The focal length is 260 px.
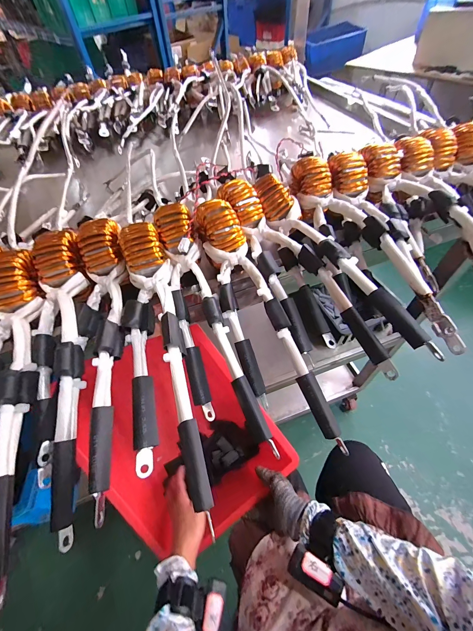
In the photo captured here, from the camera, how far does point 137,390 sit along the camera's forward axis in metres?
0.228

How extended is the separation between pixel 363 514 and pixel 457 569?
19.2 cm

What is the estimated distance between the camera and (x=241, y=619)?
39.2 centimetres

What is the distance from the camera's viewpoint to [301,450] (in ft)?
3.378

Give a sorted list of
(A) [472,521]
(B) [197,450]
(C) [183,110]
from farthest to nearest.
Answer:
(A) [472,521] > (C) [183,110] > (B) [197,450]

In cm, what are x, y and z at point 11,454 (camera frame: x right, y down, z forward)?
(-17.6, 10.9, 20.5)

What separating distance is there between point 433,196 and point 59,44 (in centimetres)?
244.5

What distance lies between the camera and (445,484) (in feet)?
3.011

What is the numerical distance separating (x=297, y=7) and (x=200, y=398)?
1.005 meters

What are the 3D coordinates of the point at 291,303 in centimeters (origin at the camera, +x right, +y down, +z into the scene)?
(5.9, -1.3, 28.0)

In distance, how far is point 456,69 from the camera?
143.8 centimetres

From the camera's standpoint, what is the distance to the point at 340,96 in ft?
2.444

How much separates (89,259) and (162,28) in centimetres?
230.5

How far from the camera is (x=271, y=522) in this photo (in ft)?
1.505

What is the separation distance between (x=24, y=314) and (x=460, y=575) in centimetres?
54.6

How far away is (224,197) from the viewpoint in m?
0.320

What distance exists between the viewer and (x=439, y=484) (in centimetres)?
92.1

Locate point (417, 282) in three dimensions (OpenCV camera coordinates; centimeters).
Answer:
(17.3, -3.1, 25.0)

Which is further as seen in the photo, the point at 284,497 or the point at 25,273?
the point at 284,497

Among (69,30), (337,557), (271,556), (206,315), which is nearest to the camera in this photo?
(206,315)

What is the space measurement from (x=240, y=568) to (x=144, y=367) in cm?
45.4

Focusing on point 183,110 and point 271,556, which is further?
point 183,110
